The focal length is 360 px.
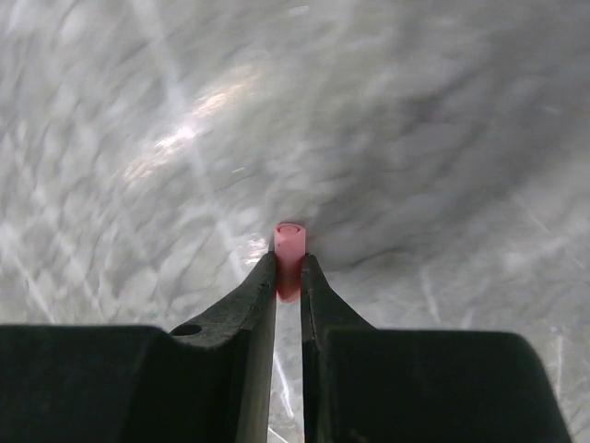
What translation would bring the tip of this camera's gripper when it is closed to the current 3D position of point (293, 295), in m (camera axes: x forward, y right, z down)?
(0.003, 0.002, 0.013)

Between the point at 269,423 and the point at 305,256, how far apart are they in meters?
0.11

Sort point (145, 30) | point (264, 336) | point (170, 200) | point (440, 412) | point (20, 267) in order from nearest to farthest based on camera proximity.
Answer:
point (440, 412)
point (264, 336)
point (145, 30)
point (170, 200)
point (20, 267)

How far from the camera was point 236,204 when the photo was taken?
14.4cm

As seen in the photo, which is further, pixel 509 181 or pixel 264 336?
pixel 509 181

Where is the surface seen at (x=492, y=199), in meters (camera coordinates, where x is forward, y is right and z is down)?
(0.132, 0.070, -0.007)

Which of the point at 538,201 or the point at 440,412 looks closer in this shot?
the point at 440,412

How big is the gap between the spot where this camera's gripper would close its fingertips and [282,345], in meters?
0.05

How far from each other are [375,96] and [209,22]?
0.06 m

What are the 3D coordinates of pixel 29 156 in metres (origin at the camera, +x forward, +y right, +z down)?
(0.145, -0.110, -0.026)

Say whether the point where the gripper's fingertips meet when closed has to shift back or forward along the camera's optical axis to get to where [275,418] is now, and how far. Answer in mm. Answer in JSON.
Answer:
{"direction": "forward", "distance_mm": 43}

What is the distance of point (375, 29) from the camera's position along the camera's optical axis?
0.375 ft

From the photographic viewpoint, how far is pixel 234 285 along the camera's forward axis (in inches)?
6.30

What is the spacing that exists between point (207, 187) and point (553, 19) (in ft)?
0.42

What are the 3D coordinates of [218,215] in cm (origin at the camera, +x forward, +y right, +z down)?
(14.7, -3.4, -0.2)

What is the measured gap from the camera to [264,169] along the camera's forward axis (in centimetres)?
13.7

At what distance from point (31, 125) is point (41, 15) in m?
0.04

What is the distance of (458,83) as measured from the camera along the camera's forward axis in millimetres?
118

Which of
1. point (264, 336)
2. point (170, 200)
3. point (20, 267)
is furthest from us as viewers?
point (20, 267)

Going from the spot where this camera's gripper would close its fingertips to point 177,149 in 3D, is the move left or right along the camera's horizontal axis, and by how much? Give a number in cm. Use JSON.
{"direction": "left", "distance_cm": 4.2}

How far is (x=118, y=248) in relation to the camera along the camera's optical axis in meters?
0.16

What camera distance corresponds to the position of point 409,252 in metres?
0.14

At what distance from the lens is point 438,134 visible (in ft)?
0.41

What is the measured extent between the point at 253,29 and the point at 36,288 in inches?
6.19

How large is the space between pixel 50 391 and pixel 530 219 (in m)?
0.15

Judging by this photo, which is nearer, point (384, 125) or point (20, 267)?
point (384, 125)

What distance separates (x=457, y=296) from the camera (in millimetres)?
150
